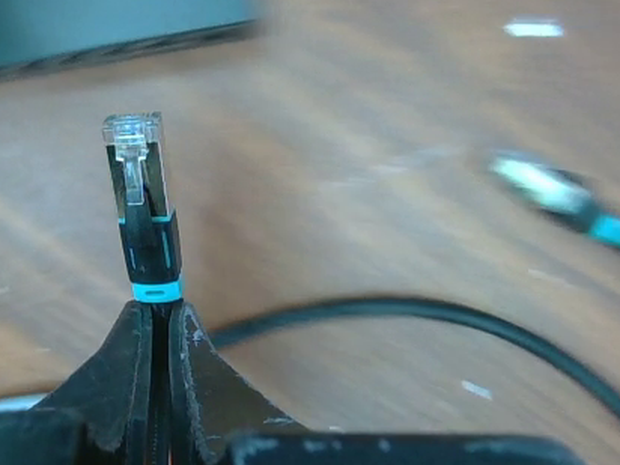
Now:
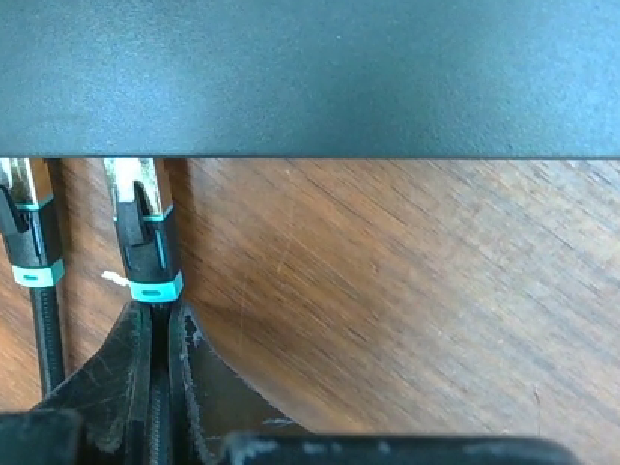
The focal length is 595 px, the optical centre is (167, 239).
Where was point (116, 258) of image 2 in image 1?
out of view
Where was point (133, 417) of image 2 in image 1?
on the gripper
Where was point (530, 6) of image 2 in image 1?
out of view
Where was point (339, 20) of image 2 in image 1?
out of view
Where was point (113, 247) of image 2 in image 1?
out of view
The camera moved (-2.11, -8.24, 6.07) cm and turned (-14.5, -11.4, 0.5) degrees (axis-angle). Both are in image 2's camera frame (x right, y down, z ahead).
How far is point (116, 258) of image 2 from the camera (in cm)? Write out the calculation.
Same point in image 1: out of view, so can't triangulate
Estimated depth ≈ 15.1 cm
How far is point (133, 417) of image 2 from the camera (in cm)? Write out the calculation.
Same point in image 1: it moves with the camera, so can't triangulate
Estimated depth ≈ 7.8 cm
